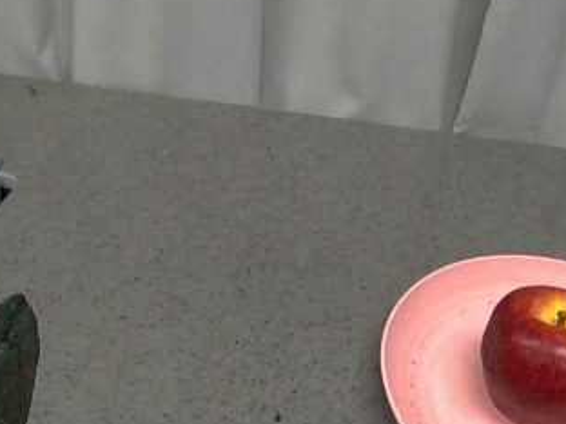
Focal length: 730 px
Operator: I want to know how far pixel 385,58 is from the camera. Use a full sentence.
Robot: The distance from the camera to pixel 385,58 is 70.6 centimeters.
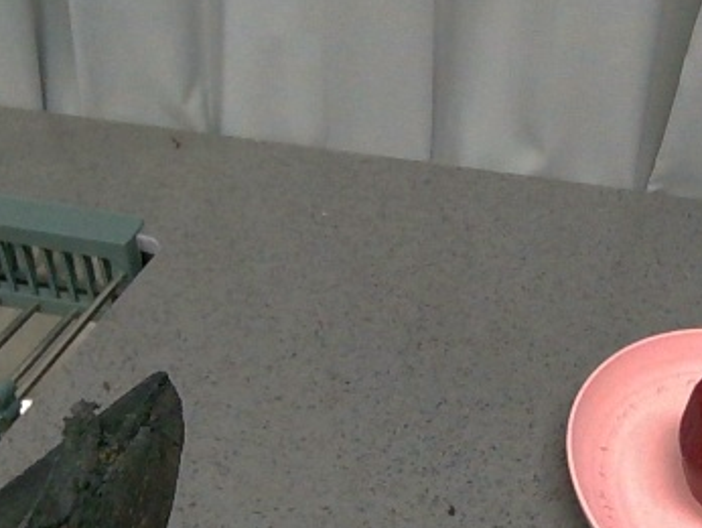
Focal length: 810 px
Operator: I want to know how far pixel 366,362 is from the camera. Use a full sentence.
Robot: The distance from the camera to pixel 366,362 is 53.1 centimeters.
